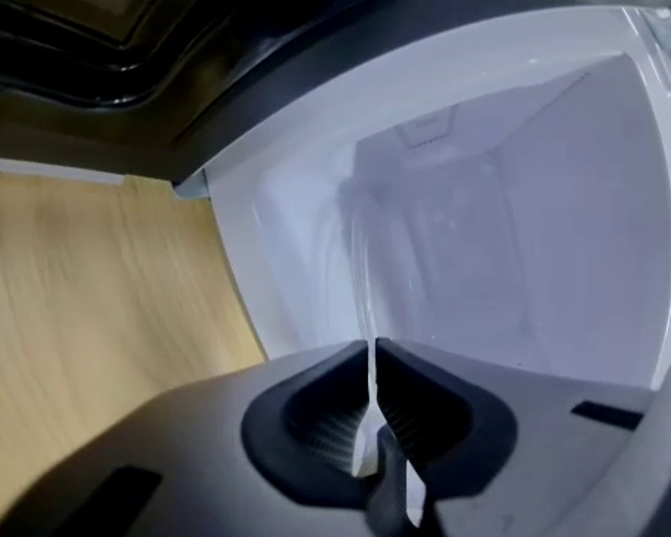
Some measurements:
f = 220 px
relative depth point <201, 181> wrt point <345, 96> (m)	0.042
range delta point <433, 255> minus point <510, 49> (m)	0.271
point <225, 138> depth value (m)	0.075
point-to-point distance point <164, 175>–point <510, 49> (m)	0.151
estimated depth of point <164, 175> (m)	0.087
point <280, 332> camera range (m)	0.116
